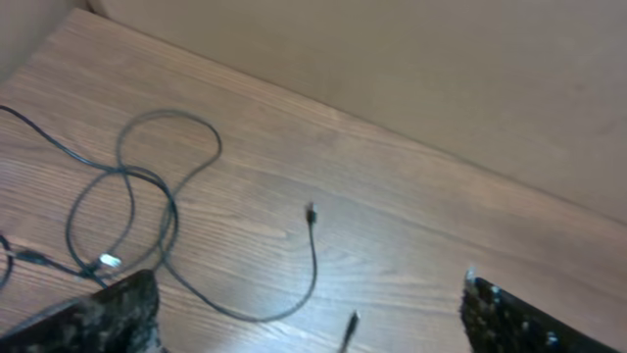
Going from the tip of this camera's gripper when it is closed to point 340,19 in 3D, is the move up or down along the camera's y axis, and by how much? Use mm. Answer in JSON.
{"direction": "up", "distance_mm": 254}

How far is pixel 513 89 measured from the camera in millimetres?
464

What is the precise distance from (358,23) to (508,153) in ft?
1.227

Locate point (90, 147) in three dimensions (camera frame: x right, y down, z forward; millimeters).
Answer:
(-332, -44, 467)

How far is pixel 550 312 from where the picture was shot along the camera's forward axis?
0.550 metres

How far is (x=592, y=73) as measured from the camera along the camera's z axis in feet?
1.346

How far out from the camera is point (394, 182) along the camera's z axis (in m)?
0.574

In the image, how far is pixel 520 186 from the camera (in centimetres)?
64.5

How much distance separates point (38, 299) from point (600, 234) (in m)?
0.962

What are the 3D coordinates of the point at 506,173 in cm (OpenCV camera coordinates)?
(38.9, -0.9, 63.8)

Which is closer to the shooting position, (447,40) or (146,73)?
(447,40)

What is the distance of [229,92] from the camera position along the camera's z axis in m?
0.562

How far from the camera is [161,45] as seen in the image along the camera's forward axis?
0.564m

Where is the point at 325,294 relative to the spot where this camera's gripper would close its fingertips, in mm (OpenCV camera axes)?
(18, 139, 374)

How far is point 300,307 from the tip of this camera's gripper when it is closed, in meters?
0.390

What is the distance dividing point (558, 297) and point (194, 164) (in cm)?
67.4

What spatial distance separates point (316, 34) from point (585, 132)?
17.66 inches

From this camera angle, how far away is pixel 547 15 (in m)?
0.364

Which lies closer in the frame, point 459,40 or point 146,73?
point 459,40

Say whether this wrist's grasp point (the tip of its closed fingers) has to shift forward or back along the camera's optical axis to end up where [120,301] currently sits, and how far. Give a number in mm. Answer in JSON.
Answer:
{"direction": "back", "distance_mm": 18}

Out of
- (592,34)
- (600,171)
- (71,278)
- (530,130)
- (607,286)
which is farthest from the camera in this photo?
(607,286)

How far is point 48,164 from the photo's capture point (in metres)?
0.444

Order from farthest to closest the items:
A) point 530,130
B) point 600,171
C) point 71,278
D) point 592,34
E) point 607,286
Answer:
point 607,286
point 600,171
point 530,130
point 71,278
point 592,34

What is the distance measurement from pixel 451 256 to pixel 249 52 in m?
0.491

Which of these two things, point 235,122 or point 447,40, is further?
point 235,122

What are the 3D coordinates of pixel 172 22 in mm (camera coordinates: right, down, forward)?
(-237, -259, 527)

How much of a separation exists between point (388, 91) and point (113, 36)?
1.588ft
